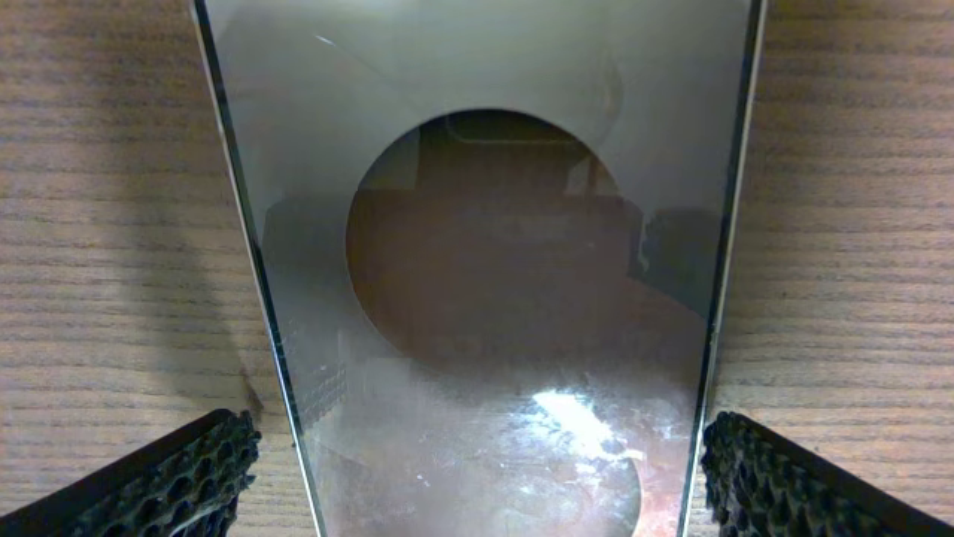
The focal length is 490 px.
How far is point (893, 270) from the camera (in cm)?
8.8
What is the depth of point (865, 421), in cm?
10.1
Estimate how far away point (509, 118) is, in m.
0.08
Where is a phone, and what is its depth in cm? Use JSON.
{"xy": [485, 148], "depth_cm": 7.7}
